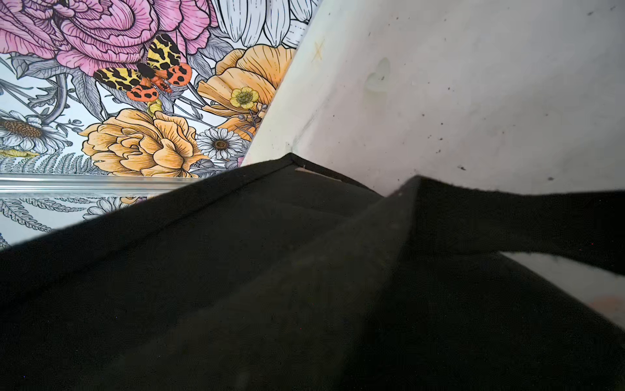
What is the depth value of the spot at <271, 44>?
about 408 mm

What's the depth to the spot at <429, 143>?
about 209 mm

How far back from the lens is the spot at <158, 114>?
about 473 mm

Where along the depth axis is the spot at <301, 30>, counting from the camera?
about 397 mm

